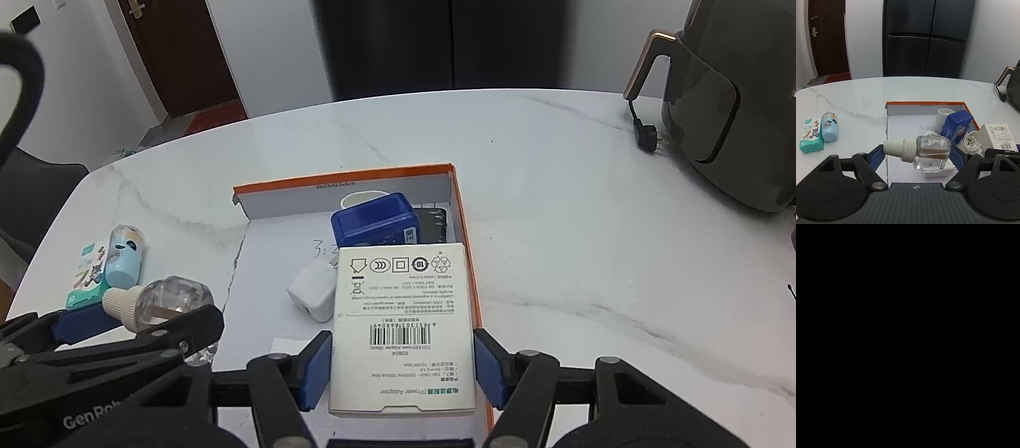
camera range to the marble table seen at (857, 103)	0.41 m.
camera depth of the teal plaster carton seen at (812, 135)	0.26 m.
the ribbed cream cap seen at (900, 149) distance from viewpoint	0.13 m.
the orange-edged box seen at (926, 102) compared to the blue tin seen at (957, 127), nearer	The blue tin.
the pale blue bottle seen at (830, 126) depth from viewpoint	0.28 m.
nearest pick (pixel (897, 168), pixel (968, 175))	Pixel (968, 175).
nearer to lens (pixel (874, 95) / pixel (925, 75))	Pixel (874, 95).
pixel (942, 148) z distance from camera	0.13 m.
